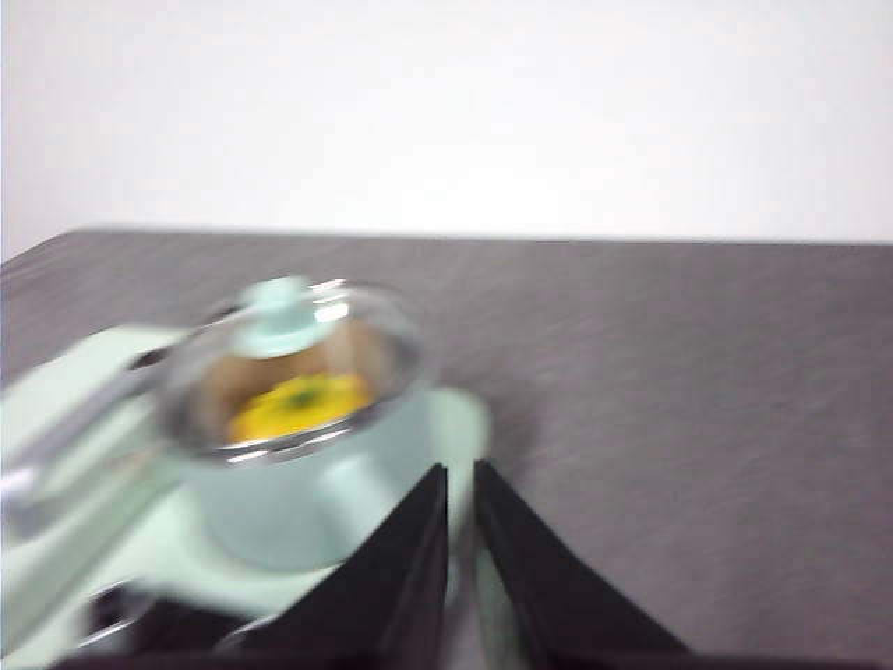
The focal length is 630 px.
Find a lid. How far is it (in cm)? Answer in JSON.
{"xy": [296, 377], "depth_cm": 40.6}
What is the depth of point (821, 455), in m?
0.439
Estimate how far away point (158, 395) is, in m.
0.343
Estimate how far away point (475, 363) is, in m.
0.577
